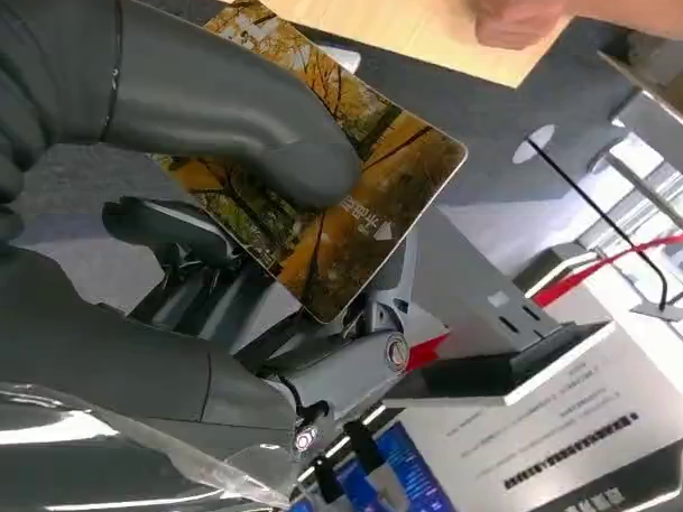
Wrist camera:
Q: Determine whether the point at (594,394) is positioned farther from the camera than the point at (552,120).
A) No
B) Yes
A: B) Yes
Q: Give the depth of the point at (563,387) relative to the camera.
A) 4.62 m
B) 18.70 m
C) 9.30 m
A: A) 4.62 m
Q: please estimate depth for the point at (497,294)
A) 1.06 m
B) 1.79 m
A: A) 1.06 m
